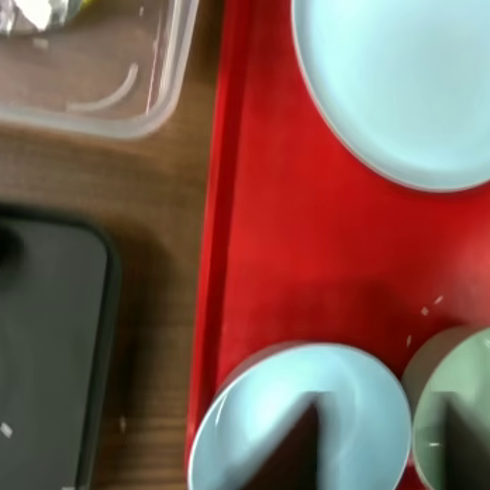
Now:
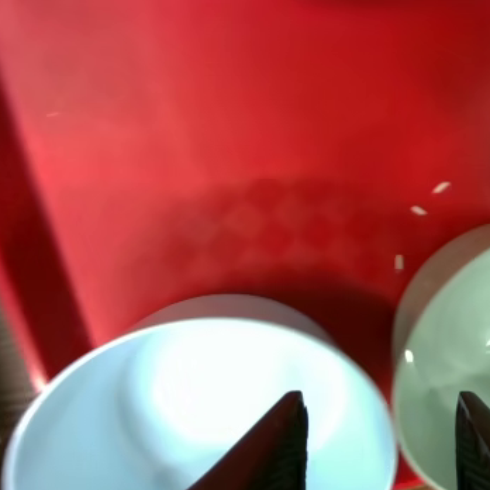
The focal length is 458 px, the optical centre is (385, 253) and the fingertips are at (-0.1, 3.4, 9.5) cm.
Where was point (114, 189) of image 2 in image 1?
[268, 268]
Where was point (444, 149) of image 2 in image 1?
[442, 279]
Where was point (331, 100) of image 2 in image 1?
[392, 242]
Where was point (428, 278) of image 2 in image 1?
[432, 350]
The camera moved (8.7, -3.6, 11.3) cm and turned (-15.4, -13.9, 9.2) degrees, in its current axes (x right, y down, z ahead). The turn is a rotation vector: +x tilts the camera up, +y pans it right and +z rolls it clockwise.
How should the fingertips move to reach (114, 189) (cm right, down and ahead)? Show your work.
In image 1: (268, 268)
Lens distortion: small
Without the rotation = (268, 268) rotated by (15.4, 13.9, -9.2) degrees = (374, 154)
Disparity in x = 374 − 114 = 260 px
Pixels from centre = 374 − 385 = -11 px
Depth = (focal length × move right − pixels from centre × move ahead) / disparity = (458 × 8.7 − (-11) × 11.3) / 260 = (3984.6 − (-124.3)) / 260 = 4108.9 / 260 = 15.8 cm
Right of the camera = (x − centre x) × depth / focal length = (114 − 385) × 15.8 / 458 = -9.3 cm
Down from the camera = (y − centre y) × depth / focal length = (189 − 253) × 15.8 / 458 = -2.2 cm
Offset = (right, down, depth) − fingertips = (-9.3, -2.2, 15.8) − (-0.1, 3.4, 9.5) = (-9.2, -5.6, 6.3) cm
Between the fingers? no
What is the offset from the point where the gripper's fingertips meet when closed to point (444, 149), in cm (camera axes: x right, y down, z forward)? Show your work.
In image 1: (442, 279)
Lens distortion: small
Without the rotation = (442, 279) rotated by (15.4, 13.9, -9.2) degrees = (557, 132)
Disparity in x = 557 − 444 = 113 px
Pixels from centre = 557 − 385 = 172 px
Depth = (focal length × move right − pixels from centre × move ahead) / disparity = (458 × 8.7 − 172 × 11.3) / 113 = (3984.6 − 1943.6) / 113 = 2041 / 113 = 18.1 cm
Right of the camera = (x − centre x) × depth / focal length = (444 − 385) × 18.1 / 458 = 2.3 cm
Down from the camera = (y − centre y) × depth / focal length = (149 − 253) × 18.1 / 458 = -4.1 cm
Offset = (right, down, depth) − fingertips = (2.3, -4.1, 18.1) − (-0.1, 3.4, 9.5) = (2.4, -7.5, 8.6) cm
Between the fingers? no
